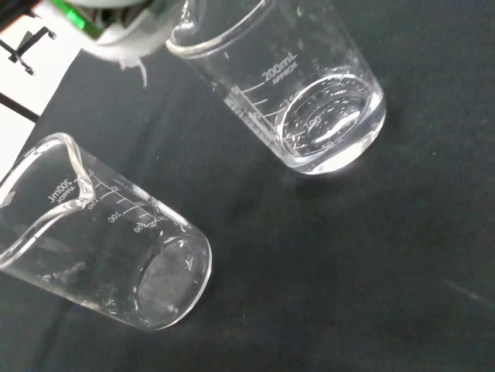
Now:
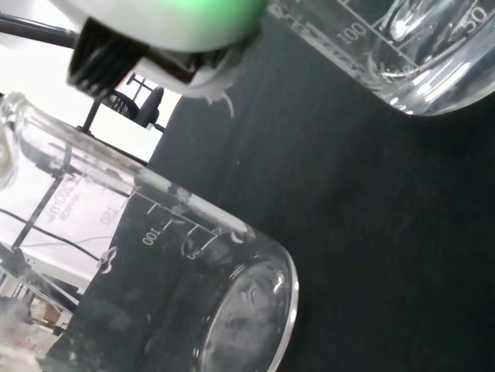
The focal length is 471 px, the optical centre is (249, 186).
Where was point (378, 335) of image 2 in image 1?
[257, 286]
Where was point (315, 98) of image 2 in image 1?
[223, 129]
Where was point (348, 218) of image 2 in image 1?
[244, 222]
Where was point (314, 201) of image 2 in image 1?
[221, 205]
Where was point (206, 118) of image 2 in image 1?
[112, 96]
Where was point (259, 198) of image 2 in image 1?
[178, 191]
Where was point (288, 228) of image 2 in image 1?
[202, 218]
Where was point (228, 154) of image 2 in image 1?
[144, 144]
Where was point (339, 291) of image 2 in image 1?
[237, 262]
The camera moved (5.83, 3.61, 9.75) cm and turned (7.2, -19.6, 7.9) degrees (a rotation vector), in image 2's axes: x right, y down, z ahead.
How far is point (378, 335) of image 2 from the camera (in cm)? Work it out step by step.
Match in image 1: (257, 286)
Lens distortion: small
With the camera's turn undone = (257, 286) rotated by (-7.2, 19.6, -7.9) degrees = (449, 346)
Disparity in x = 449 - 378 = 71 px
Pixels from centre = 449 - 249 = 200 px
Depth = (focal length * move right - pixels from centre * move ahead) / disparity = (471 * 5.83 - 200 * 9.75) / 71 = (2745.93 - 1950) / 71 = 795.93 / 71 = 11.2 cm
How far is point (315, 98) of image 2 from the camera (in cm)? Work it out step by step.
Match in image 1: (223, 129)
Lens distortion: small
With the camera's turn undone = (223, 129) rotated by (-7.2, 19.6, -7.9) degrees = (383, 181)
Disparity in y = 181 - 98 = 83 px
Pixels from centre = 181 - 186 = -5 px
Depth = (focal length * move down - pixels from centre * move ahead) / disparity = (471 * 3.61 - (-5) * 9.75) / 83 = (1700.31 - (-48.75)) / 83 = 1749.06 / 83 = 21.1 cm
